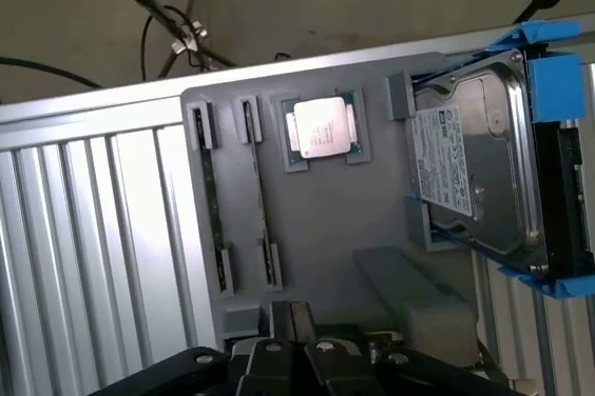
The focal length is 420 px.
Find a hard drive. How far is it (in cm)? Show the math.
Position in the image: (474, 159)
Endpoints: (462, 68), (484, 252)
Apparent size = √((484 − 462)² + (252 − 68)²) = 185 px
True size ≈ 9.8 cm
Distance = focal length × true size / apparent size = 420 × 9.8 / 185 = 22.2 cm
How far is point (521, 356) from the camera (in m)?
0.327
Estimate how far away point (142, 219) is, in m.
0.335
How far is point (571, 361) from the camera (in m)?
0.326
